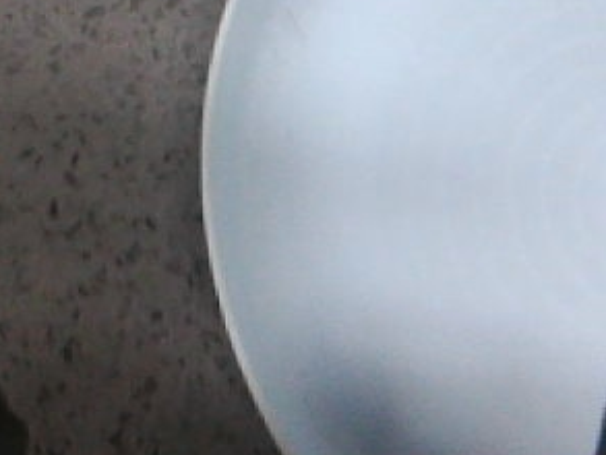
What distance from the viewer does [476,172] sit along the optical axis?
0.206 meters

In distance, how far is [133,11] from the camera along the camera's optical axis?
0.662 feet

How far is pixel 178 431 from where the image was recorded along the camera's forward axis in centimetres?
18.3

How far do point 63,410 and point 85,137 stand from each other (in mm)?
51

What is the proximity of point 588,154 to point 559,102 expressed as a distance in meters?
0.013

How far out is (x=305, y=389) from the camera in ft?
0.602

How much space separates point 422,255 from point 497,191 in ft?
0.070

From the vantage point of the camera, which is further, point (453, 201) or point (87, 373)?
point (453, 201)

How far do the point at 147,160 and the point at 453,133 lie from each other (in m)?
0.062

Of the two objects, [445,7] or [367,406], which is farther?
[445,7]

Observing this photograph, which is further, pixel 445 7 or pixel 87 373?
pixel 445 7

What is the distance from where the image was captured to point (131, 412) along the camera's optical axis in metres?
0.182

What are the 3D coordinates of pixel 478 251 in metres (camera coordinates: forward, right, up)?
(0.202, 0.035, -0.005)

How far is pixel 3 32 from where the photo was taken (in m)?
0.195

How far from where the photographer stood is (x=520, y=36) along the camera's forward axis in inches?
8.49

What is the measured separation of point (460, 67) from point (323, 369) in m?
0.070

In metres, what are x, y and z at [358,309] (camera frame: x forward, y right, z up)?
(0.195, 0.011, -0.016)

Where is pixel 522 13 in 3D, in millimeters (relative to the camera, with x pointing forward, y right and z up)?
(217, 47, 46)

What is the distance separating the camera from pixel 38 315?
0.183 m

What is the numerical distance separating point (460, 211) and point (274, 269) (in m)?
0.043

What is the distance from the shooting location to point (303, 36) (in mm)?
197
